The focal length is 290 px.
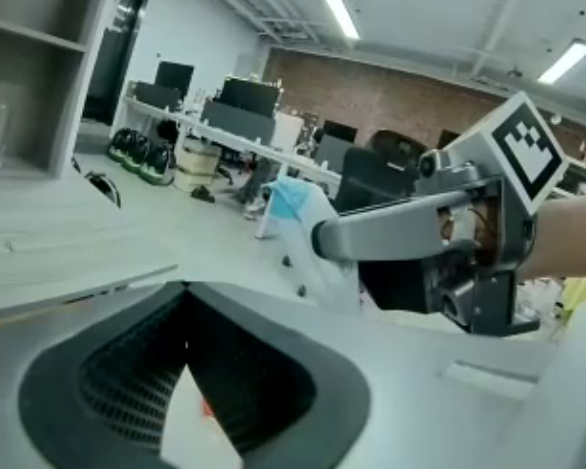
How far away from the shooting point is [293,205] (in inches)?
7.64

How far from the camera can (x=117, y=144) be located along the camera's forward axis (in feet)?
9.176

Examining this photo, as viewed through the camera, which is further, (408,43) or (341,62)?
(341,62)

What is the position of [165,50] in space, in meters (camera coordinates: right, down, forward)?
(-1.639, -2.513, 3.163)

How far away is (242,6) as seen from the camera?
3552 mm

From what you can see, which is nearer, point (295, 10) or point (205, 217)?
point (205, 217)

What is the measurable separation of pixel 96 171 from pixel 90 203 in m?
2.472

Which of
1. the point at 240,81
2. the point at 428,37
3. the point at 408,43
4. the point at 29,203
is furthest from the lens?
the point at 408,43

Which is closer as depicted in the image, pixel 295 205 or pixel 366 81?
pixel 295 205

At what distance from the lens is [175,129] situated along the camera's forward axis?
10.966 ft

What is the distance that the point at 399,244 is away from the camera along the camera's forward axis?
191mm

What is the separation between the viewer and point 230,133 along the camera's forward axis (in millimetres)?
2555

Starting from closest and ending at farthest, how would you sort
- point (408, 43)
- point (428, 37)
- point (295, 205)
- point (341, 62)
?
point (295, 205), point (428, 37), point (408, 43), point (341, 62)

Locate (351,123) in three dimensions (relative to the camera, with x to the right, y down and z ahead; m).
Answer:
(1.002, -1.700, 4.580)

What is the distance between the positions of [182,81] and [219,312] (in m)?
3.365

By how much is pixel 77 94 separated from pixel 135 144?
278.3 cm

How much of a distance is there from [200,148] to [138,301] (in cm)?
300.0

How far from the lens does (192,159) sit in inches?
111.08

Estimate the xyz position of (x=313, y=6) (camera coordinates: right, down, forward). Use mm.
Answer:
(535, -3192, 3496)

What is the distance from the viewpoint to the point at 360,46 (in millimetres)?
4290

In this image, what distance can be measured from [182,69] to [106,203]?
300.9 cm

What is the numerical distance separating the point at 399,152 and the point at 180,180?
2.177m

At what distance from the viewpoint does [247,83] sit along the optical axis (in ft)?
8.090
